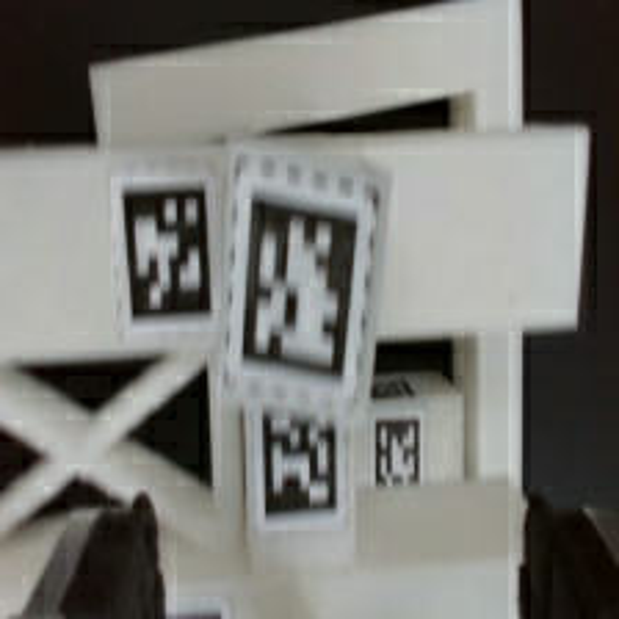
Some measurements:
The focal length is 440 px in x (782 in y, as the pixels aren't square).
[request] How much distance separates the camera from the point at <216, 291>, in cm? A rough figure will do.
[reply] Approximately 11 centimeters.
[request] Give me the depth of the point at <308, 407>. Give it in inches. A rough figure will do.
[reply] Approximately 4 inches.
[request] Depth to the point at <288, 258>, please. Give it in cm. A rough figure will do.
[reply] Approximately 8 centimeters.
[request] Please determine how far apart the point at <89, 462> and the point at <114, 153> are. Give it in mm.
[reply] Approximately 52 millimeters.
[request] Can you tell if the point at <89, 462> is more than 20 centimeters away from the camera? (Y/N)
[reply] N.
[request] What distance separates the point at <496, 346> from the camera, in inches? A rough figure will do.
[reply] Approximately 8 inches.
